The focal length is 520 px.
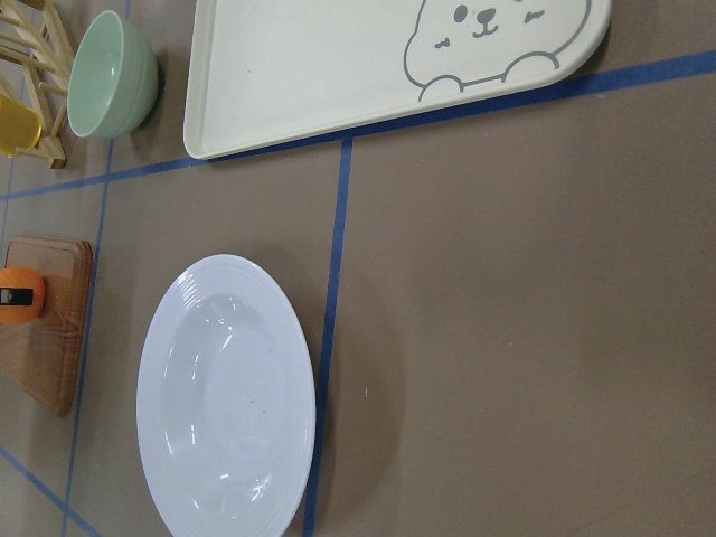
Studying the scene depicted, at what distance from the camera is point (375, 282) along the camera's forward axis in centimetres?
34.0

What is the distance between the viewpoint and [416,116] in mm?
332

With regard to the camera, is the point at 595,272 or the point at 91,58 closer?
the point at 595,272

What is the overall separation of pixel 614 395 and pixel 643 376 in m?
0.016

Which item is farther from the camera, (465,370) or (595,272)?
(465,370)

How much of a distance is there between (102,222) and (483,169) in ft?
1.664

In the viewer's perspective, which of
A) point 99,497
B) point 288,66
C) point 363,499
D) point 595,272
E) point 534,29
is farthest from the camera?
point 99,497

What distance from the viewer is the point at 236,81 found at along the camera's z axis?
1.520ft

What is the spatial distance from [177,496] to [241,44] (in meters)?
0.390

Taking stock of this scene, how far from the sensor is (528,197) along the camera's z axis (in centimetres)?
27.7

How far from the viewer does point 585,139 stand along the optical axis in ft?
0.853

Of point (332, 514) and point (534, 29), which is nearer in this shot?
point (534, 29)

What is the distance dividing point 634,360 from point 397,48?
0.787 feet

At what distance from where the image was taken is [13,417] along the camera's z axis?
763 millimetres

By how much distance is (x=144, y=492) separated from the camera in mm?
503

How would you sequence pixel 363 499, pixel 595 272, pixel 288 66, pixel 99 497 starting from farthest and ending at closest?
pixel 99 497, pixel 288 66, pixel 363 499, pixel 595 272

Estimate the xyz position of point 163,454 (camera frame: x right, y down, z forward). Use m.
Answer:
(-0.162, 0.157, 0.430)

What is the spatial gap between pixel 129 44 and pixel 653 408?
0.534 metres

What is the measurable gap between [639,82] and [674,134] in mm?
32

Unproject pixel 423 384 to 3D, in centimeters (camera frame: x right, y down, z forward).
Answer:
(3.9, 7.0, 30.8)

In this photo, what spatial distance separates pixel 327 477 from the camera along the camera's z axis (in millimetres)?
351

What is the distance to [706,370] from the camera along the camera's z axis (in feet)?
0.714

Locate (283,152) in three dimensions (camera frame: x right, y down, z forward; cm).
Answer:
(-6.0, -9.2, 41.5)
